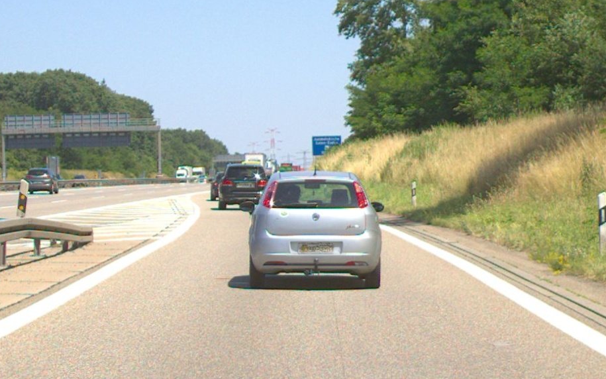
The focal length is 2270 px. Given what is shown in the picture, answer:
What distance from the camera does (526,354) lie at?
18.5 metres

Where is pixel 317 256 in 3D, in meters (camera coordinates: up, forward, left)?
(-0.79, 26.89, -0.17)

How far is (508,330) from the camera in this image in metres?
20.9

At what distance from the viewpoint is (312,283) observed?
2915 centimetres

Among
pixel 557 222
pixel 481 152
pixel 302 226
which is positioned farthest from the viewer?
pixel 481 152

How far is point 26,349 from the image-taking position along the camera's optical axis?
1870cm

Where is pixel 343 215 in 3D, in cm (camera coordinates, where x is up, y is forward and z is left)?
(-31, 2701, -48)

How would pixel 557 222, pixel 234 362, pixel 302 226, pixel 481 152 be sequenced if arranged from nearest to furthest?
pixel 234 362, pixel 302 226, pixel 557 222, pixel 481 152

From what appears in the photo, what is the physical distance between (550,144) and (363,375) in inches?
1969

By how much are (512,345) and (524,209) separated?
112 ft

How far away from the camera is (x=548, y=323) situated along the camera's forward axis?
22.0m

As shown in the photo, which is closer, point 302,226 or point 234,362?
point 234,362

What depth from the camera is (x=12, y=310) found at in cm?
2333

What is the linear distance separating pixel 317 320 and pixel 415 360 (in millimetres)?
4562

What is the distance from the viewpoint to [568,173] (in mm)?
53304

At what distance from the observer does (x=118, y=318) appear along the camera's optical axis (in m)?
22.4

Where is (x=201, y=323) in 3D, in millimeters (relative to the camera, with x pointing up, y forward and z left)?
(-1266, 21584, 974)

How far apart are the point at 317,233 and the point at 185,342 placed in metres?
7.61

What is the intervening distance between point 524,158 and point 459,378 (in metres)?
50.8

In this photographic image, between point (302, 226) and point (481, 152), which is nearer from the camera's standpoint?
point (302, 226)

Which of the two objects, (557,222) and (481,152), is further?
(481,152)

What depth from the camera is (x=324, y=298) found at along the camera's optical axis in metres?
25.8

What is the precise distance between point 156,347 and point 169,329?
186 cm
